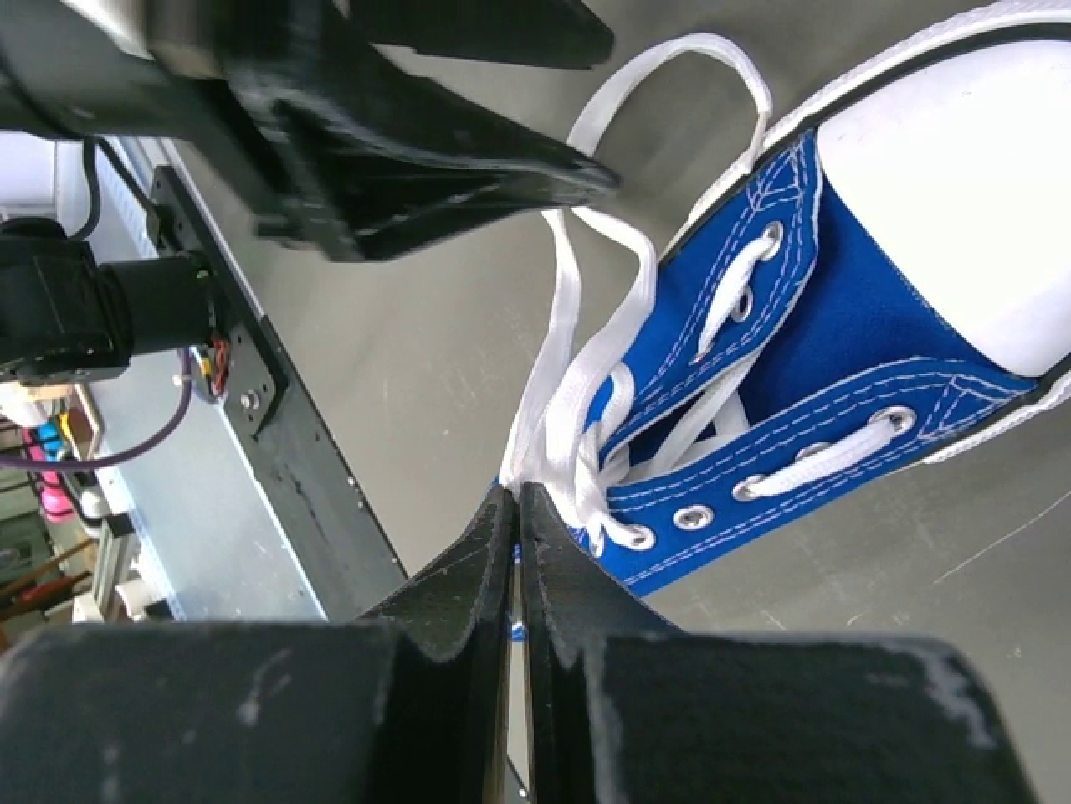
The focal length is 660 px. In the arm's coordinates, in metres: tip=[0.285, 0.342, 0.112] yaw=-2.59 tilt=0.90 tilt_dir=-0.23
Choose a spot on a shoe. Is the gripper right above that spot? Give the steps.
Shoe: pixel (854, 314)
Spot straight below the gripper: (588, 464)
Gap right in the picture ≈ 0.051 m
Gap up in the picture ≈ 0.041 m
Picture right, in the arm's axes = (cos(yaw), sin(yaw)) = (cos(-2.59), sin(-2.59)) = (-0.852, -0.524)
Picture up, in the arm's axes = (-sin(yaw), cos(yaw)) = (0.524, -0.852)
Move = gap right * picture right + gap up * picture up = 0.051 * (-0.852, -0.524) + 0.041 * (0.524, -0.852) = (-0.022, -0.062) m
Goal = tip + move = (0.285, 0.342) + (-0.022, -0.062) = (0.263, 0.280) m
Distance to move = sqrt((-0.022)^2 + (-0.062)^2) = 0.066 m
Lined up (within 0.02 m)? 0.066 >= 0.02, so no
